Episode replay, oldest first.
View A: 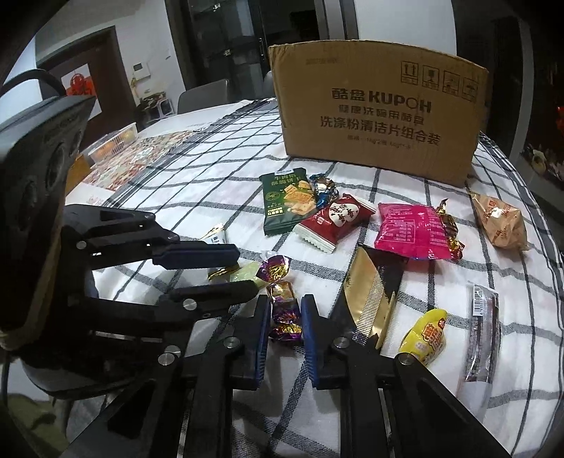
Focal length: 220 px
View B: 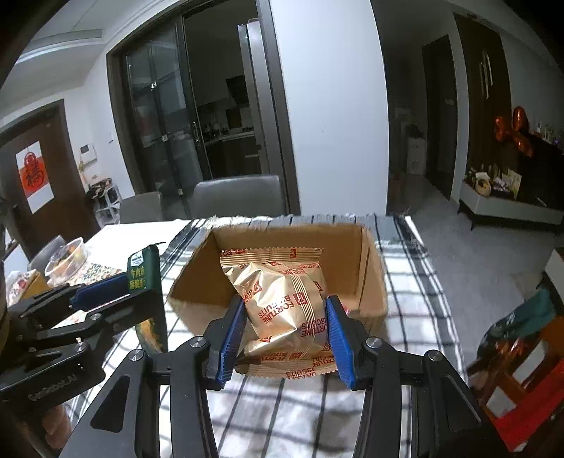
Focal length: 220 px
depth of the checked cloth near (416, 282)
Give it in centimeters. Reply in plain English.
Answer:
36.7 centimetres, roughly.
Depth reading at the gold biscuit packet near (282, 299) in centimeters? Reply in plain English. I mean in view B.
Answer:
Somewhere near 10.0 centimetres.
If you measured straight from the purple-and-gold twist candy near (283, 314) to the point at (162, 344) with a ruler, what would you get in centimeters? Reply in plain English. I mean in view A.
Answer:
About 6.5 centimetres apart.
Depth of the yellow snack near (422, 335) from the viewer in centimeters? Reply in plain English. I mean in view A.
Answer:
Its depth is about 8.8 centimetres.
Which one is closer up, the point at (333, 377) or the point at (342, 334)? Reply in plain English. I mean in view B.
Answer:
The point at (342, 334) is in front.
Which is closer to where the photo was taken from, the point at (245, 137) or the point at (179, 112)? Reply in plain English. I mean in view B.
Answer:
The point at (179, 112).
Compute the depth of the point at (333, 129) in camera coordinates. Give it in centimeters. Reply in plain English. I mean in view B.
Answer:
That's 113.6 centimetres.
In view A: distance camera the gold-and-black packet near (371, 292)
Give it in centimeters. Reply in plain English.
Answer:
It's roughly 12.1 centimetres from the lens.
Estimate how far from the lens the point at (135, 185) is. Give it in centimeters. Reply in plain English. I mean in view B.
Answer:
Looks like 169.1 centimetres.
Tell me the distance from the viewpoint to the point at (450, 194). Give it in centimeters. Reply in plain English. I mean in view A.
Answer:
About 18.6 centimetres.
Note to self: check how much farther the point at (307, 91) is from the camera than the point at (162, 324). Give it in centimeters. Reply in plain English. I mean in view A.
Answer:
That's about 10.9 centimetres.
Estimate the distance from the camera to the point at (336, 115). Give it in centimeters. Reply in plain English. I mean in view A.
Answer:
Looks like 20.1 centimetres.
